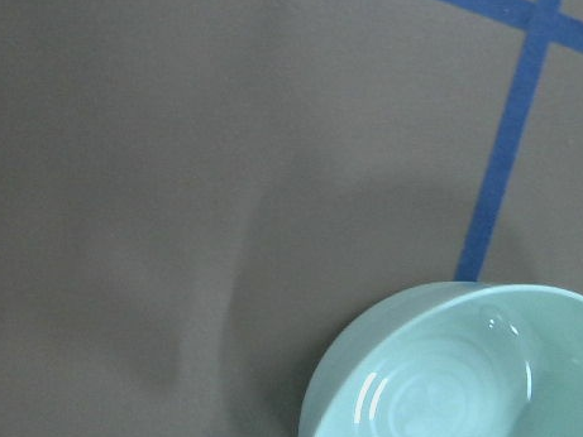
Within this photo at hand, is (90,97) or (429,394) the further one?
(429,394)

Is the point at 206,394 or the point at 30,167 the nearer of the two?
the point at 30,167

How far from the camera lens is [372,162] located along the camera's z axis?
20.2 centimetres

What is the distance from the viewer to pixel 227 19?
18.4 cm

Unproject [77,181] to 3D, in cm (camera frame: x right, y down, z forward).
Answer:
(-6.5, -1.1, 18.3)

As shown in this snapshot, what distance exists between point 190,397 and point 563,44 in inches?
7.24

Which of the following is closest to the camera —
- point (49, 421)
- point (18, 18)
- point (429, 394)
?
point (18, 18)

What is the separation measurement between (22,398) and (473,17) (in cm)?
19.5

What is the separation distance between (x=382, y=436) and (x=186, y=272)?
95 millimetres

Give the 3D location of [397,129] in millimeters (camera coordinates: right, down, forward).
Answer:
(37, -31, 202)

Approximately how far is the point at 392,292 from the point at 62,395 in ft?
0.379

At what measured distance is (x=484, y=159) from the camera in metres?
0.211

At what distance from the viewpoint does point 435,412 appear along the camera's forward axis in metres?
0.219

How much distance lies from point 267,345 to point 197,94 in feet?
0.288

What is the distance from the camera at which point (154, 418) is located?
0.657ft

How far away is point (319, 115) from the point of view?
0.641ft

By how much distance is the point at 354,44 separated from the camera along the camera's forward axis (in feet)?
0.637

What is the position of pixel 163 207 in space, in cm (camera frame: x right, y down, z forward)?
(-4.0, -0.3, 18.9)

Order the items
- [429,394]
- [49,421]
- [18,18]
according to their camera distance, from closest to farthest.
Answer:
[18,18], [49,421], [429,394]

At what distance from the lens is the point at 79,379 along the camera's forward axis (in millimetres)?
193

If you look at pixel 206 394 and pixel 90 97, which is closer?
pixel 90 97

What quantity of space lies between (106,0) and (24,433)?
0.137 meters

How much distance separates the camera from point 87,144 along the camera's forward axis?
0.596 feet
